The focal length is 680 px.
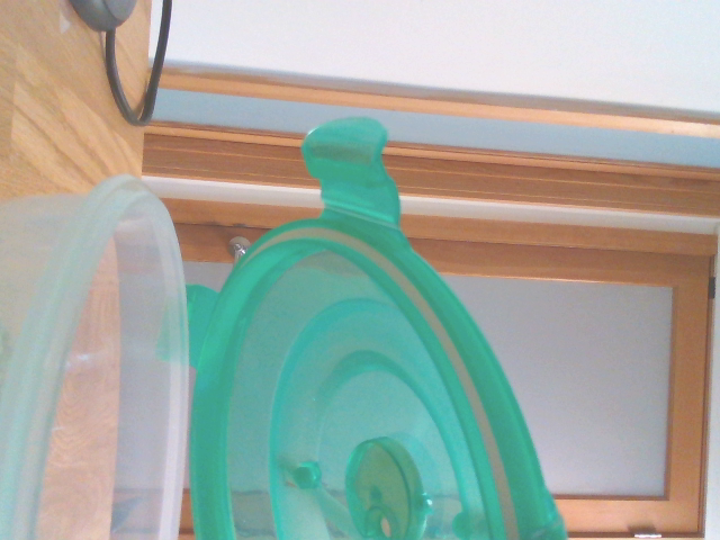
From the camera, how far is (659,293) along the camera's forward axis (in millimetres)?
2563

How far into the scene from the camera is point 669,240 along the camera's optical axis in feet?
8.232

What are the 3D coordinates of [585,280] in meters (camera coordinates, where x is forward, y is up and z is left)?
(2.492, -0.061, -0.813)

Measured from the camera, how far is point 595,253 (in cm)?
248.6

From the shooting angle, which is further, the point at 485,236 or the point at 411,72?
the point at 485,236

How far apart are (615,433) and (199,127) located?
186.3cm

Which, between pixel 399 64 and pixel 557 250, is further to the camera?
pixel 557 250

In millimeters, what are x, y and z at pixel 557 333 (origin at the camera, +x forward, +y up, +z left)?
(2501, -254, -714)

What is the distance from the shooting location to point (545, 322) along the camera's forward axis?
2487 mm

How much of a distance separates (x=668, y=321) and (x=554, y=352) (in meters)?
0.469

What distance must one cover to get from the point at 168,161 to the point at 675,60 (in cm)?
148.2

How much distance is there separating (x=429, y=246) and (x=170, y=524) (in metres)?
2.148

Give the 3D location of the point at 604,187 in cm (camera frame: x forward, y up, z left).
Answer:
(210.8, 23.6, -74.5)

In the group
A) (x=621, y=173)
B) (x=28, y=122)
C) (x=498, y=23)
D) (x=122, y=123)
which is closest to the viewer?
(x=28, y=122)

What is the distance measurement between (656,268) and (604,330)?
11.70 inches

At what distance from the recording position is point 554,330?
2.497 meters

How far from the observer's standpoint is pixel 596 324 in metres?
2.528

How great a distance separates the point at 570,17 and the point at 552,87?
0.510 ft

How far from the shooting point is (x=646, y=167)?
2.044 m

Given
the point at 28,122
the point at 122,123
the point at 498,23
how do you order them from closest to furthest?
the point at 28,122 → the point at 122,123 → the point at 498,23

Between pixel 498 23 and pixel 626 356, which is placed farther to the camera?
pixel 626 356

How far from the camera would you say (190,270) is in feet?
7.612

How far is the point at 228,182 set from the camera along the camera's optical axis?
2.062 meters
